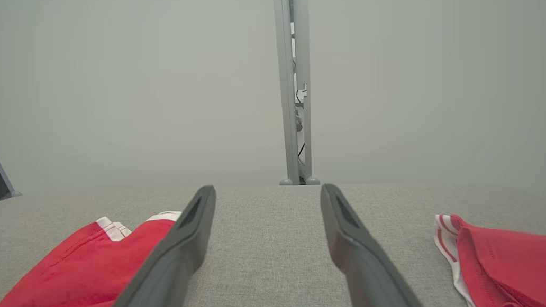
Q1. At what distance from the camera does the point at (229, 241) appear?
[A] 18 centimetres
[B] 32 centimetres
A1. B

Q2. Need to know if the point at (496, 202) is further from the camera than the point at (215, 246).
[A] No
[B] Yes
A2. B

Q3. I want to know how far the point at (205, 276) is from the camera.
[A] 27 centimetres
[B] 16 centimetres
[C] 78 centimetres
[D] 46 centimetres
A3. A

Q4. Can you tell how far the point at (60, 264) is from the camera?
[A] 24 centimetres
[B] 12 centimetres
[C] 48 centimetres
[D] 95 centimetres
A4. A

